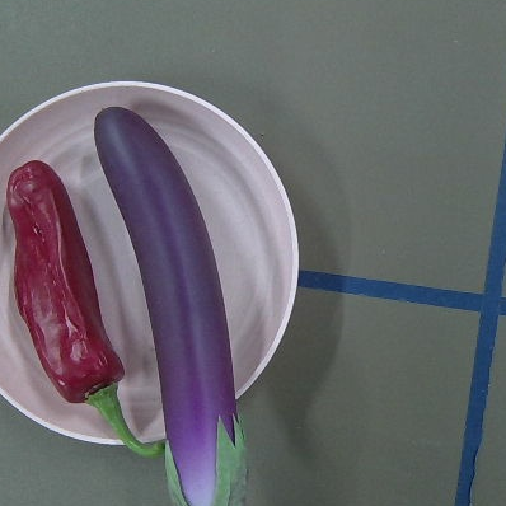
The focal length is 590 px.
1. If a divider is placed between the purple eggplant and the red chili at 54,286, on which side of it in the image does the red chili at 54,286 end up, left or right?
left
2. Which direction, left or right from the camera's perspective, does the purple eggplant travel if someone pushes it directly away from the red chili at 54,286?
right
